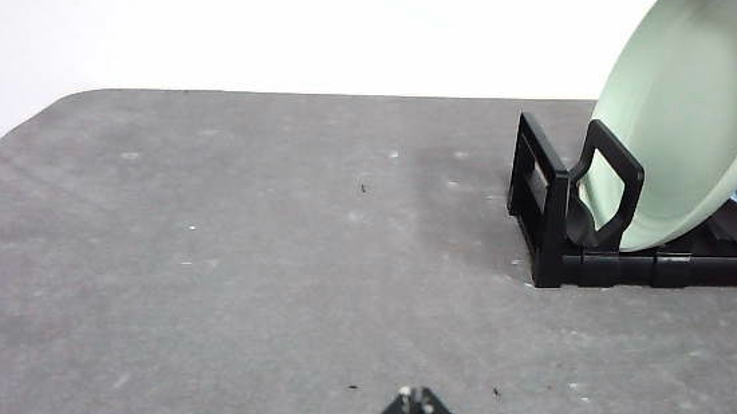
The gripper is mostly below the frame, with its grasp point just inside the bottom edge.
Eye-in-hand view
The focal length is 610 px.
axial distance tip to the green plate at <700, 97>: 309 millimeters.
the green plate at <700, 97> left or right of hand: Right.
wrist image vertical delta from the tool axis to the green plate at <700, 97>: 47 millimeters up.
